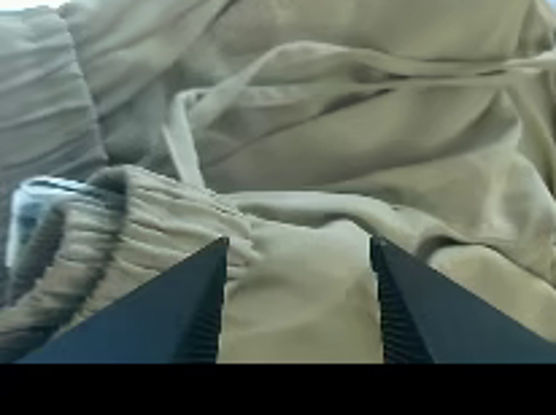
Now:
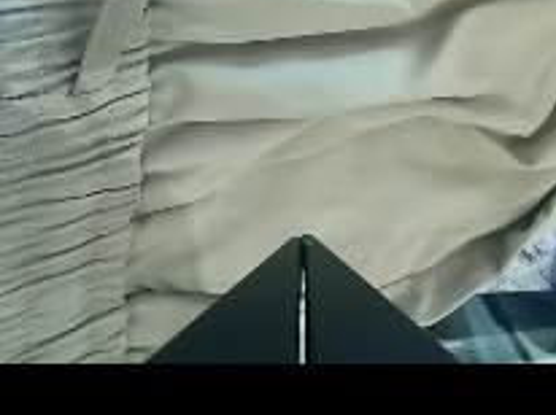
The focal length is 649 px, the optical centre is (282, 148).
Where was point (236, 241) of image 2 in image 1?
out of view
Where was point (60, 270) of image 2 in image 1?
out of view
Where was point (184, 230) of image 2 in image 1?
out of view
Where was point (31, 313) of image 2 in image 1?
out of view
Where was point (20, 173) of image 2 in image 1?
out of view
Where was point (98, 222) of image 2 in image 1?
out of view
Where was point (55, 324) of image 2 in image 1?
out of view
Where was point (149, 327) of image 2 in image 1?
out of view
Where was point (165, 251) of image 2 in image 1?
out of view
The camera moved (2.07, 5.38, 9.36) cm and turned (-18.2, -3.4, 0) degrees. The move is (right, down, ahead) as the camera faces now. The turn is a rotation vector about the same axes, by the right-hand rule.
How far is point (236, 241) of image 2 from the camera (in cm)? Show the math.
Match in image 1: out of view, so can't triangulate
Depth ≈ 30.4 cm
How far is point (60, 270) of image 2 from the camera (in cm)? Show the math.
Match in image 1: out of view, so can't triangulate
Depth ≈ 23.8 cm
